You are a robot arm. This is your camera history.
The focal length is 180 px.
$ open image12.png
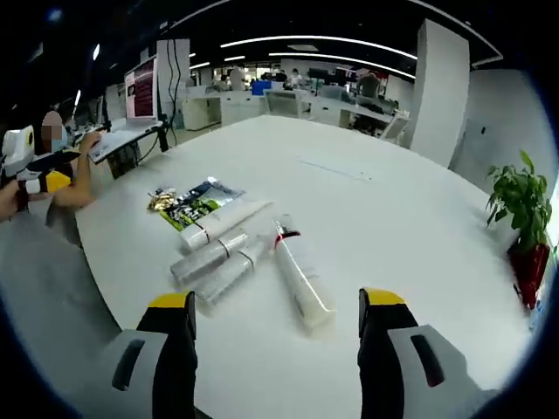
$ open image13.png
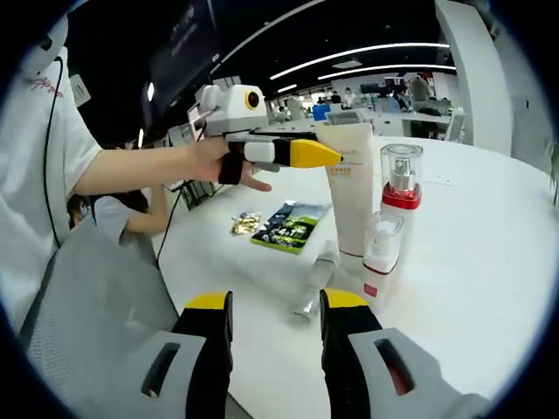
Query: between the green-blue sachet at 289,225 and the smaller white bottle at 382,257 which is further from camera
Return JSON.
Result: {"value": "green-blue sachet"}
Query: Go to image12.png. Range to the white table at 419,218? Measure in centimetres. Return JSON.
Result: {"value_cm": 35.2}
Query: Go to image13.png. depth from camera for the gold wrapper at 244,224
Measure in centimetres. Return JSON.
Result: {"value_cm": 42.2}
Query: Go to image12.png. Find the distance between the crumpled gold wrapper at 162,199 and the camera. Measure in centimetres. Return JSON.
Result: {"value_cm": 36.5}
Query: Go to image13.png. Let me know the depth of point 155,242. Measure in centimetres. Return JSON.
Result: {"value_cm": 47.8}
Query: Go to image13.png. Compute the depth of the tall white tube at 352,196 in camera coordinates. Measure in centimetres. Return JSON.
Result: {"value_cm": 18.1}
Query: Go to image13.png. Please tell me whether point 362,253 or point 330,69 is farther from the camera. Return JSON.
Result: {"value": "point 330,69"}
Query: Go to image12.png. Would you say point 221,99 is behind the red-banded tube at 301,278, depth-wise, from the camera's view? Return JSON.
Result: {"value": true}
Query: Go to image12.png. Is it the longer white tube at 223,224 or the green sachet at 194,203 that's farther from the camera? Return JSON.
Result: {"value": "green sachet"}
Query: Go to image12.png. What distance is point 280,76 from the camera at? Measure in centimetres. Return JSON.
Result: {"value_cm": 460.5}
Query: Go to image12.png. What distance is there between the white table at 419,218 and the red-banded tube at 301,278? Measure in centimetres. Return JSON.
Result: {"value_cm": 36.1}
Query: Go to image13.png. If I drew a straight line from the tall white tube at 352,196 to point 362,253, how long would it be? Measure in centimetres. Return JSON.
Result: {"value_cm": 7.6}
